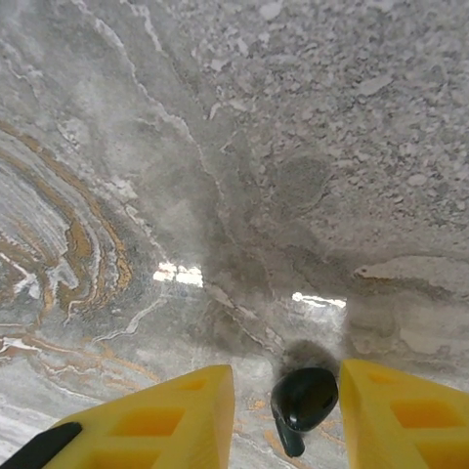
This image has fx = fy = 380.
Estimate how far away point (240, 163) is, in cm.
8.0
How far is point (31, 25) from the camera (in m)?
0.074
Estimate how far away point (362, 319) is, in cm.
9.2
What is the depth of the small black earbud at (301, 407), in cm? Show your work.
True span: about 1.4 cm
Edge pixels: (274, 389), (321, 421)
Span in pixels = sqrt((321 - 274)^2 + (421 - 389)^2) = 57 px
Depth = focal length * true span / span in pixels = 380 * 1.4 / 57 = 9.3 cm
